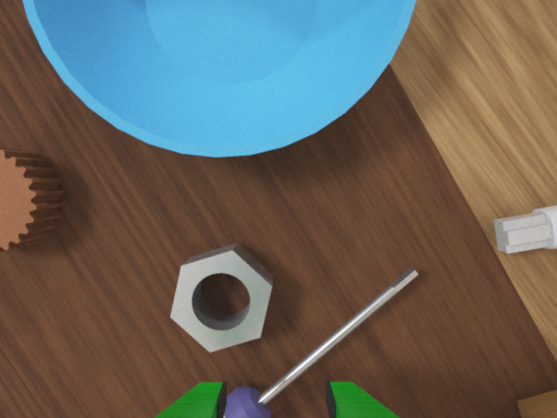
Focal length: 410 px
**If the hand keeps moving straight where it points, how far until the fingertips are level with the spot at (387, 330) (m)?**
0.034 m

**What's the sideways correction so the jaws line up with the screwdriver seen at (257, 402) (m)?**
left 0.007 m

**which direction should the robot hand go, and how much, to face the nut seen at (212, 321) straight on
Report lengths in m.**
left 0.023 m, up 0.014 m

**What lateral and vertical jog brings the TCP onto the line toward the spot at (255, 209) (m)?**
left 0.008 m, up 0.055 m

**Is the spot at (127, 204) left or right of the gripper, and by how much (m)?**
left 0.057 m

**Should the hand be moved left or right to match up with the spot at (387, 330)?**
right

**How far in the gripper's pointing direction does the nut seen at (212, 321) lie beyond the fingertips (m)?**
0.024 m

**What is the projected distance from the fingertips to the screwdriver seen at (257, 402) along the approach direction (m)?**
0.023 m

